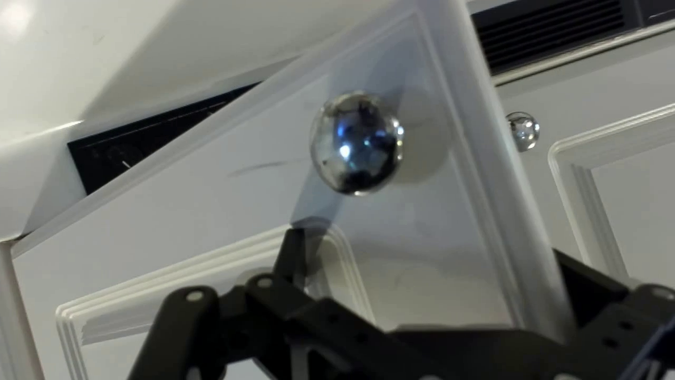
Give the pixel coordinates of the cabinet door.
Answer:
(269, 200)

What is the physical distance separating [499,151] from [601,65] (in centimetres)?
25.8

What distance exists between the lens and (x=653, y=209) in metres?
0.31

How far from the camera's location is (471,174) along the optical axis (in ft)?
0.40

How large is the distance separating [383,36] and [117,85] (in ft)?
0.73

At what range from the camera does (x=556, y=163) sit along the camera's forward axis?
30.9 centimetres

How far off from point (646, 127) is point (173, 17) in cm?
35.5

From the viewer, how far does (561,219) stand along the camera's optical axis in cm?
31.2

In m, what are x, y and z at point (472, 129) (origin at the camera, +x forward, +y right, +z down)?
(0.120, 0.041, -0.020)

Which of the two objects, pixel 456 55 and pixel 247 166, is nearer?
pixel 456 55

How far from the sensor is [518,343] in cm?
9.1

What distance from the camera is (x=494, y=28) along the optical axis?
11.85 inches

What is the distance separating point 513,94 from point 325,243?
0.23 metres

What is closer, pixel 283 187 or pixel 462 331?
pixel 462 331

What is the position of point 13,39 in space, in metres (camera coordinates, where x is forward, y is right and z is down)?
(0.222, -0.187, -0.088)

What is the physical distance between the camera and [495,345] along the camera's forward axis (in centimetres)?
9.0

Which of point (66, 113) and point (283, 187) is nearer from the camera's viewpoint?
point (283, 187)

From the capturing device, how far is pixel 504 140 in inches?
4.63
